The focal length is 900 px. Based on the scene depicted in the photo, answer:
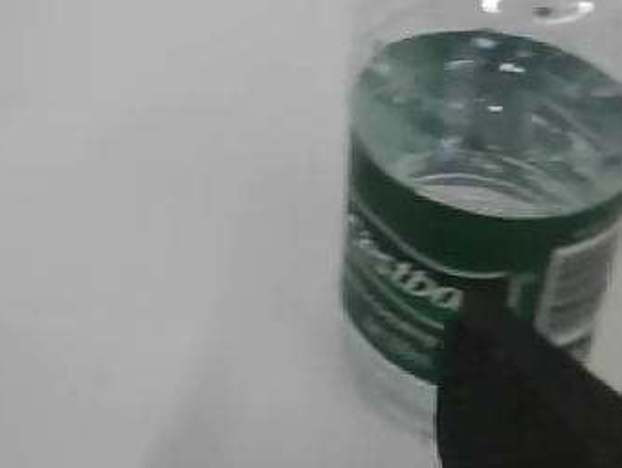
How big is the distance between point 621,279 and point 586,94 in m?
0.118

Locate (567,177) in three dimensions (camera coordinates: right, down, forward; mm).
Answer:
(45, -10, 167)

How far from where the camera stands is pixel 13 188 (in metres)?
0.290

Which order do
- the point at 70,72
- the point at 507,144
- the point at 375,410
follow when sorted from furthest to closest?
the point at 70,72
the point at 375,410
the point at 507,144

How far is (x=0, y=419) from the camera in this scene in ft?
0.750

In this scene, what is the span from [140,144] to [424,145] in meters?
0.161

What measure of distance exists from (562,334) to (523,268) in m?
0.027

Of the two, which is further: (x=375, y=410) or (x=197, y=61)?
(x=197, y=61)

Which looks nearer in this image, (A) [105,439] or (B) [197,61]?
(A) [105,439]

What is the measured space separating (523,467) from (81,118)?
0.249 m

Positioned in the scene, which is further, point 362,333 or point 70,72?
point 70,72

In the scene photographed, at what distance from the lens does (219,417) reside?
233 millimetres

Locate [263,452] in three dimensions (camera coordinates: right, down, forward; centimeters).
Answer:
(-1.2, 5.3, 22.7)

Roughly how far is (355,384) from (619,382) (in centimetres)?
6.7

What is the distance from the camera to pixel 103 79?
334mm

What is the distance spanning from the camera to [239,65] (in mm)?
343

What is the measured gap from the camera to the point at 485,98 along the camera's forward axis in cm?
16.6

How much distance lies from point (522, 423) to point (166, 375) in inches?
6.10

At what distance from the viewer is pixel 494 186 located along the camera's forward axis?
0.166m

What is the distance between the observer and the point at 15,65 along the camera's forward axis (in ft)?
1.110

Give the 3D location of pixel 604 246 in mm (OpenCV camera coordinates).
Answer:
(55, 2, 180)

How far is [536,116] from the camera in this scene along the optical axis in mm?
166

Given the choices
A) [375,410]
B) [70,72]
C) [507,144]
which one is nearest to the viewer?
[507,144]
